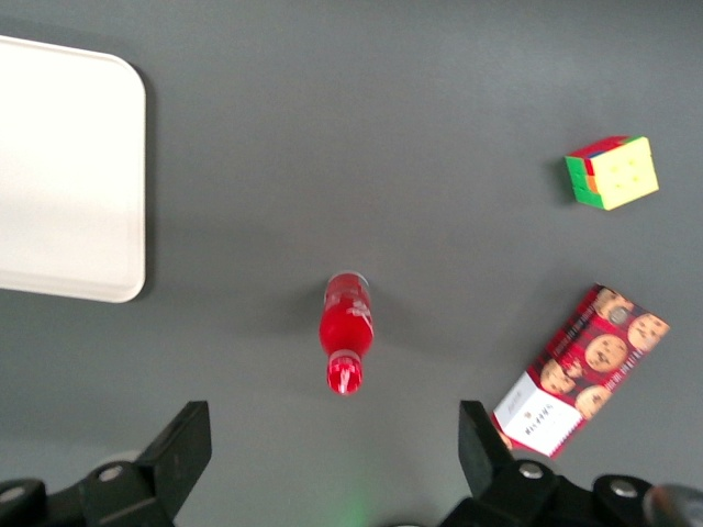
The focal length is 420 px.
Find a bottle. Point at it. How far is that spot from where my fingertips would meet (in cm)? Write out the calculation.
Where the fingertips would meet: pixel (330, 409), depth ≈ 15.5 cm
Bottle: pixel (345, 324), depth ≈ 38.7 cm
Forward = object depth − fingertip depth = 38.7 − 15.5 = 23.2 cm
Right of the fingertips ≈ -0.1 cm
Down from the fingertips ≈ 0.2 cm
Distance = √(forward² + right² + down²) = √(23.2² + (-0.1)² + 0.2²) = 23.2 cm
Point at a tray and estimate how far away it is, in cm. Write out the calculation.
Location: (71, 103)
Opposite edges: (72, 48), (72, 295)
Apparent size = 295 − 48 = 247 px
Physical size ≈ 26.9 cm
Distance = focal length × physical size / apparent size = 420 × 26.9 / 247 = 45.7 cm
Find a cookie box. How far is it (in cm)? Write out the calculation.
Location: (609, 334)
Opposite edges: (520, 447), (634, 303)
Apparent size = √((634 − 520)² + (447 − 303)²) = 184 px
Physical size ≈ 22.7 cm
Distance = focal length × physical size / apparent size = 420 × 22.7 / 184 = 51.8 cm
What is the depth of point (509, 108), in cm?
45.2
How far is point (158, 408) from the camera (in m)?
0.552
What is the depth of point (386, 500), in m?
0.613
